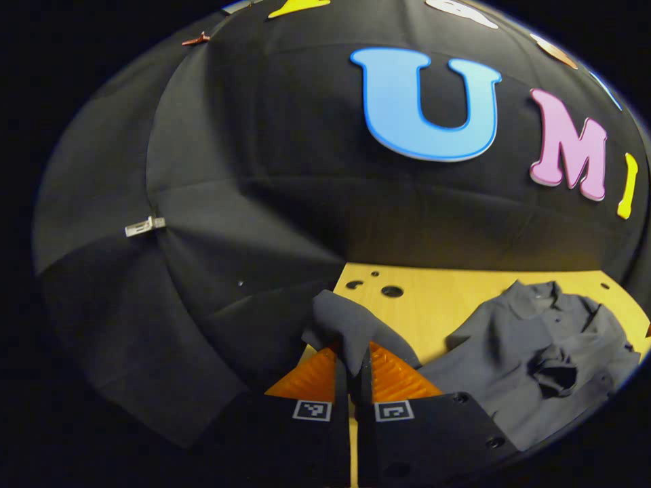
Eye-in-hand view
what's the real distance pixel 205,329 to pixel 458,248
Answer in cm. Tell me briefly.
Pixel 205,329 and pixel 458,248 sit about 72.1 centimetres from each other.
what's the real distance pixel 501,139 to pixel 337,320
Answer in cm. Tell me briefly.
Pixel 501,139 and pixel 337,320 sit about 49.9 centimetres from each other.
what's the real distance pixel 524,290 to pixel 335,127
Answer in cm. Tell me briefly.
Pixel 524,290 and pixel 335,127 sit about 63.3 centimetres from each other.
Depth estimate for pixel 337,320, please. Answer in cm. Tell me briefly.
Along the camera's viewing axis, pixel 337,320 is 14.3 centimetres out.
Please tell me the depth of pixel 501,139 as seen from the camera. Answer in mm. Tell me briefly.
The z-distance from the camera to pixel 501,139 is 292 millimetres.
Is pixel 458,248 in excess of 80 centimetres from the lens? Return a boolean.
False
